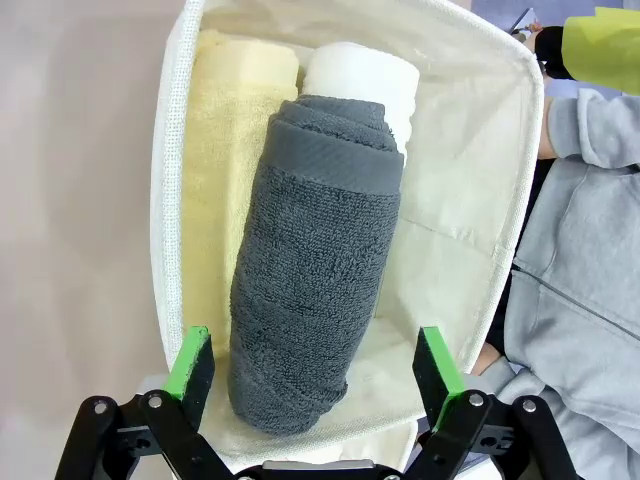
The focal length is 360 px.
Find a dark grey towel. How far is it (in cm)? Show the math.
Location: (315, 259)
Endpoints: (240, 251), (379, 280)
Size in the image = √((379 - 240)² + (280 - 251)²) = 142 px
Physical size ≈ 7.2 cm
Depth = focal length · physical size / size in the image = 360 · 7.2 / 142 = 18.3 cm
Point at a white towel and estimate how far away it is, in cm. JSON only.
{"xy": [360, 80], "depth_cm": 21.5}
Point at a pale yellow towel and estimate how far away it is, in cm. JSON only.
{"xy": [216, 151], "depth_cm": 19.4}
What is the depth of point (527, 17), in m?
1.194
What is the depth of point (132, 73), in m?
0.217
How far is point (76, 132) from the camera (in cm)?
21.3
